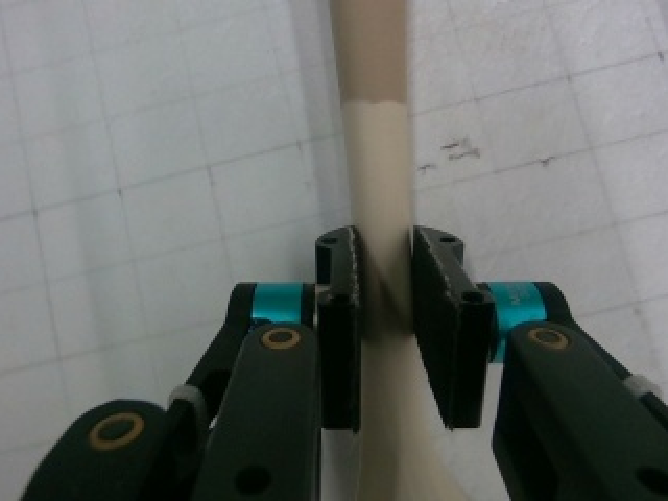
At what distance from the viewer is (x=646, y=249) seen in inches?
4.28

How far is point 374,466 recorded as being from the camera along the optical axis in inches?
3.61

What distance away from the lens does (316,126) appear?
11.7cm

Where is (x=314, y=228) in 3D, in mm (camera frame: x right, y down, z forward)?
(-5, -6, 115)

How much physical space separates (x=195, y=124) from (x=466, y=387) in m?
0.092

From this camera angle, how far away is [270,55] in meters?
0.120

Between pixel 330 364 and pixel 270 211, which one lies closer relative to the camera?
pixel 330 364

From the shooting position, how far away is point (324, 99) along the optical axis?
0.118 meters

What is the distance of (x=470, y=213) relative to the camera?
11.2cm

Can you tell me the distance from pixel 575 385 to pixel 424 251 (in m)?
0.036

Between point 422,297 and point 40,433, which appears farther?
point 40,433

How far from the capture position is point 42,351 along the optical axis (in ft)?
0.381

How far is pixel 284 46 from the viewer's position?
12.0 cm

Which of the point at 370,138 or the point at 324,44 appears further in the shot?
the point at 324,44

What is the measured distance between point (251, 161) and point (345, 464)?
0.075 metres

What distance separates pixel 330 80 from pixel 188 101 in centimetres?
3.8

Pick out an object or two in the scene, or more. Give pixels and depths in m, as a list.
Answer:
- beige utensil (376,157): 0.096 m

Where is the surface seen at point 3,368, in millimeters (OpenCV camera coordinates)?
(-85, 30, 116)
